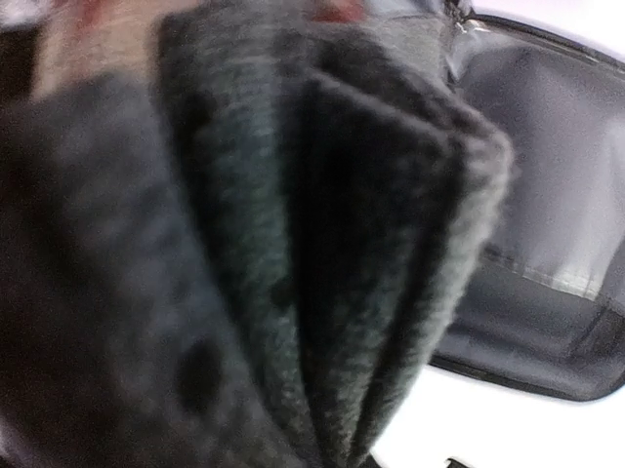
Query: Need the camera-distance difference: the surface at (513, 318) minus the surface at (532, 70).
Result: about 13.4 cm
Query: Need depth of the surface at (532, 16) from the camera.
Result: about 24.7 cm
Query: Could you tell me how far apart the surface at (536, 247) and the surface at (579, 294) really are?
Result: about 8.8 cm
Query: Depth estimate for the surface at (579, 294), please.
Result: about 28.7 cm
